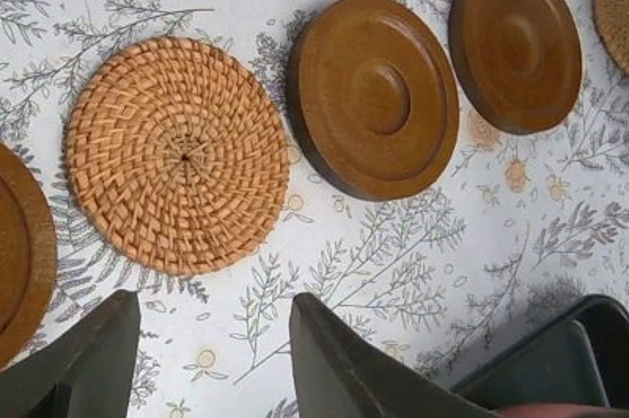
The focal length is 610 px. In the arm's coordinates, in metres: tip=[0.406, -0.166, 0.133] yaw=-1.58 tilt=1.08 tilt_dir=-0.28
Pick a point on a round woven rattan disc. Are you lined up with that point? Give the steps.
Round woven rattan disc: at (176, 143)
Spot straight below the gripper: (85, 306)
Gap right in the image ≈ 0.036 m
Gap up in the image ≈ 0.071 m
Image right, in the arm's axes = (cos(yaw), sin(yaw)) = (cos(-1.58), sin(-1.58)) = (-0.009, -1.000)
Image up, in the arm's axes = (-sin(yaw), cos(yaw)) = (1.000, -0.009)
Move = gap right * image right + gap up * image up = 0.036 * (-0.009, -1.000) + 0.071 * (1.000, -0.009) = (0.071, -0.037) m
Target = tip + move = (0.406, -0.166) + (0.071, -0.037) = (0.477, -0.203) m
Distance to move = sqrt(0.071^2 + (-0.037)^2) = 0.080 m
Lined up (within 0.02 m)? 0.080 >= 0.02, so no
